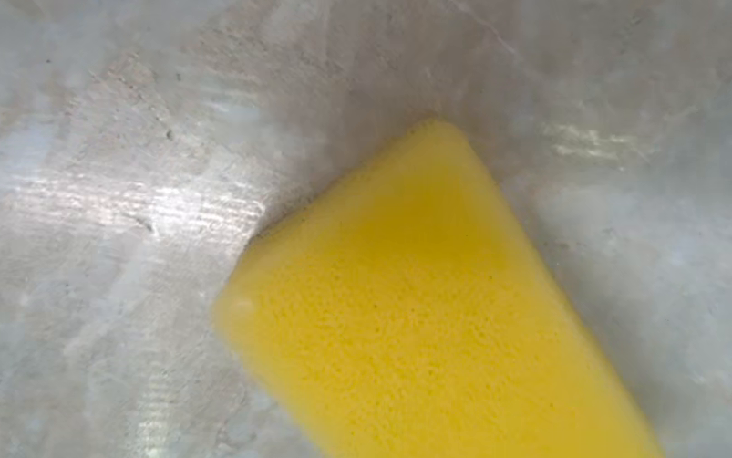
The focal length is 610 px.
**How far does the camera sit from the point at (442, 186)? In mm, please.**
132 mm

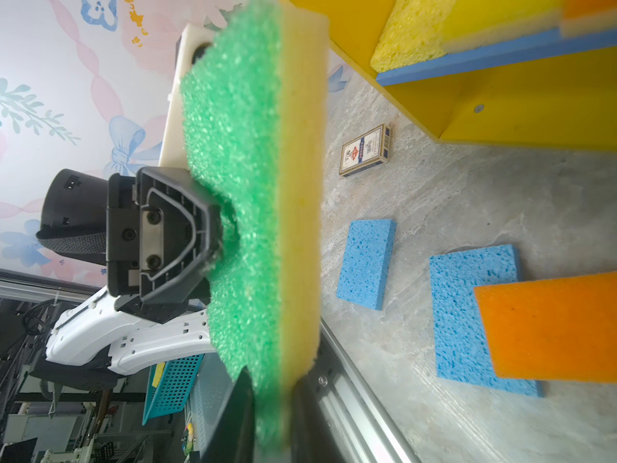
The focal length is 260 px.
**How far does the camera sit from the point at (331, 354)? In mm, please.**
409 mm

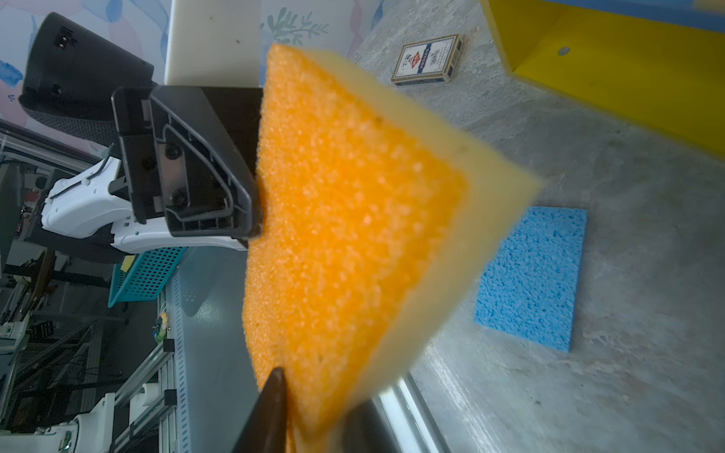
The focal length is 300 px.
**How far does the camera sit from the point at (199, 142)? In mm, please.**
106 mm

